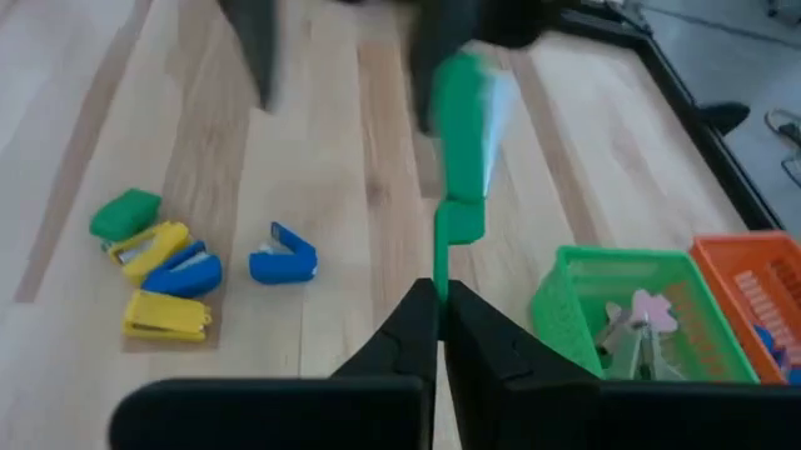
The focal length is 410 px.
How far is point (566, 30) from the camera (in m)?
0.537
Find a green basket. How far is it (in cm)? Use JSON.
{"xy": [596, 275], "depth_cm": 27.8}
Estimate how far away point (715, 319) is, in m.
0.258
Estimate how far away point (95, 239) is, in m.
0.231
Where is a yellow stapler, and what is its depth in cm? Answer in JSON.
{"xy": [163, 316], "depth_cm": 20.4}
